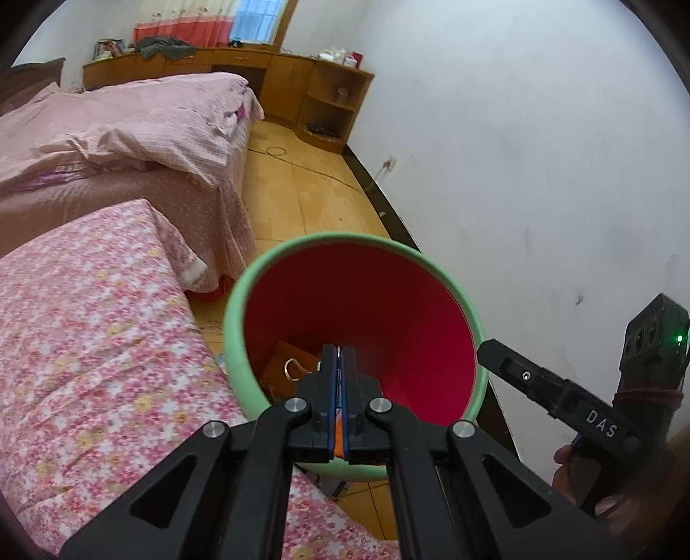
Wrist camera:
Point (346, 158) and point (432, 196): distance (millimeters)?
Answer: 1194 mm
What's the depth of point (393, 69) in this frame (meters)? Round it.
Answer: 1.39 m
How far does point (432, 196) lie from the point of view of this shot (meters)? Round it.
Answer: 1.15 m
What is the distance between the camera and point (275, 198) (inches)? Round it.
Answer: 54 in
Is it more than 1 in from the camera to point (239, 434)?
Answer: yes
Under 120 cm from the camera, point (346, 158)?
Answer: no
